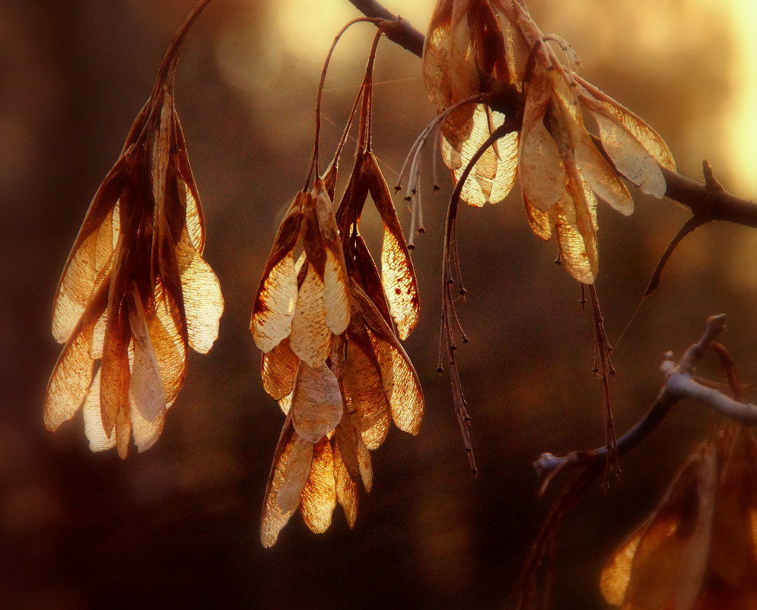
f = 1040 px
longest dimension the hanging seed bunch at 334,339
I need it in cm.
10.1 cm
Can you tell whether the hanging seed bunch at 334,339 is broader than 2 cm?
yes
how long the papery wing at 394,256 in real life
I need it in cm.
4.1 cm
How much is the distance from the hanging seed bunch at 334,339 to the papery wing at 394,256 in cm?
3.4 cm
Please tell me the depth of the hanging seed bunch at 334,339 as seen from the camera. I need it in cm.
20.3 cm
